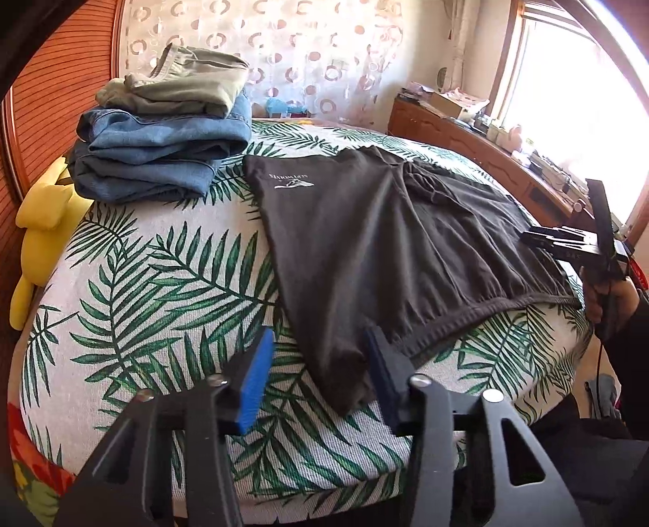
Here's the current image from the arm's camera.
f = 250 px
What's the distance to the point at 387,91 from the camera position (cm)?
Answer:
175
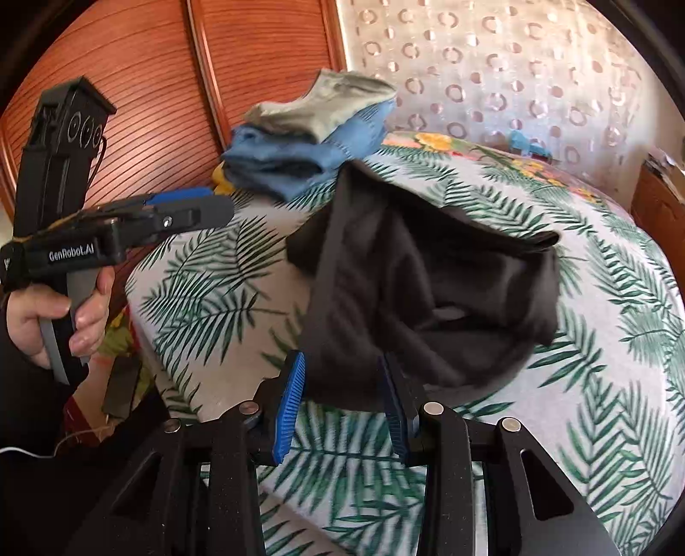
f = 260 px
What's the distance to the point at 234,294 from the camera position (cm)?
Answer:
21
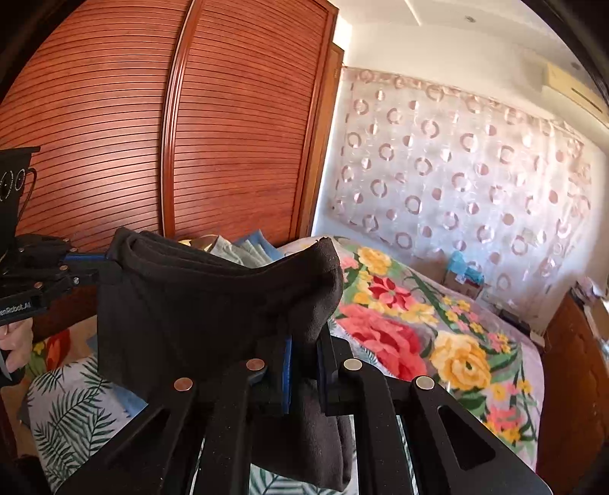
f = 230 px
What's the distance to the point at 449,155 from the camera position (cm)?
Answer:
142
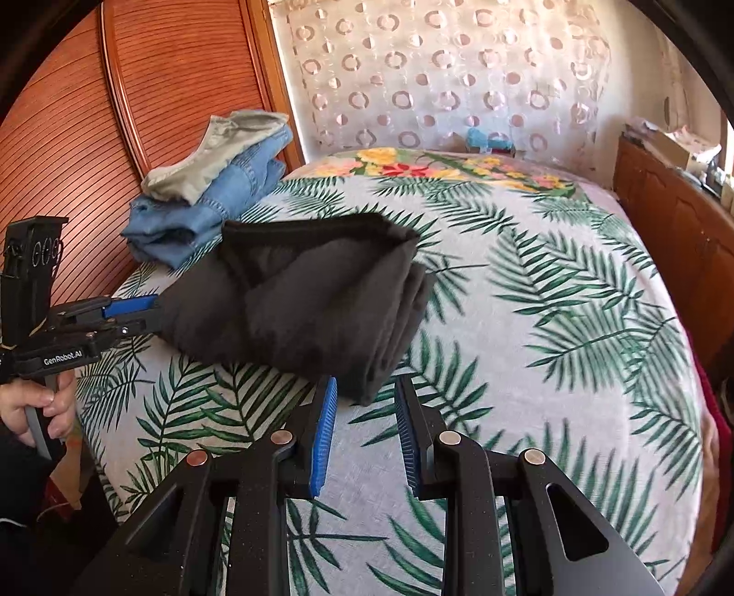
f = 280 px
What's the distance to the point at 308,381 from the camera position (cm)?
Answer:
18
